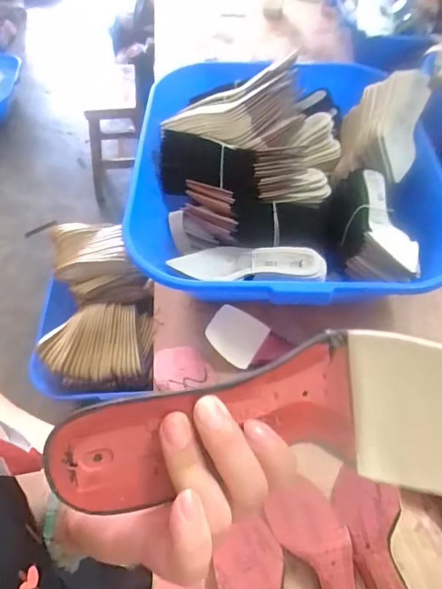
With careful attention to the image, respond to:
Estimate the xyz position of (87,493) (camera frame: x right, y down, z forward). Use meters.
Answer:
(-0.060, 0.091, 0.195)

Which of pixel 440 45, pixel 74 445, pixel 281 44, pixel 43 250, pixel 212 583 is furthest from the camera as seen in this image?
pixel 43 250

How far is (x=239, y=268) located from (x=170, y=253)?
0.396 ft

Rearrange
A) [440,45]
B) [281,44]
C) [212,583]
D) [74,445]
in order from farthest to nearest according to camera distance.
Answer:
[281,44]
[440,45]
[212,583]
[74,445]

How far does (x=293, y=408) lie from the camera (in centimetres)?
21.8

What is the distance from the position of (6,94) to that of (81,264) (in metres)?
1.394

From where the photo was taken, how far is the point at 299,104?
85.8 cm

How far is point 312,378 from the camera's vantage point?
22.6cm

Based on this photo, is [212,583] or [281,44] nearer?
[212,583]

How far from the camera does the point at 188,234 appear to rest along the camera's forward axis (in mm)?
747

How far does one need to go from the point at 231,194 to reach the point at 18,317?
124.3 cm

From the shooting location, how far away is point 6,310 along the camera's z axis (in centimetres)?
160.3

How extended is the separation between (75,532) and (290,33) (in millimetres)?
1439

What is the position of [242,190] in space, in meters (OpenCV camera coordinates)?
(0.037, -0.176, 0.701)

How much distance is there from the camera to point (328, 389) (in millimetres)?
235

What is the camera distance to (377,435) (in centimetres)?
22.7

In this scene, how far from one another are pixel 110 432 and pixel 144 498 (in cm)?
3.5

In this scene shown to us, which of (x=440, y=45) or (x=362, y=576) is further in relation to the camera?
(x=440, y=45)

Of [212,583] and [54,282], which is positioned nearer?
[212,583]

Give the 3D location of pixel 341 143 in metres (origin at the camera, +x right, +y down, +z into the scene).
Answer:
(0.251, -0.313, 0.855)

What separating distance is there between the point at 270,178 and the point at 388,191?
0.677ft

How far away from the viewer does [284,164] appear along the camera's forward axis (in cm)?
69.6

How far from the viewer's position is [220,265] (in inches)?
27.46
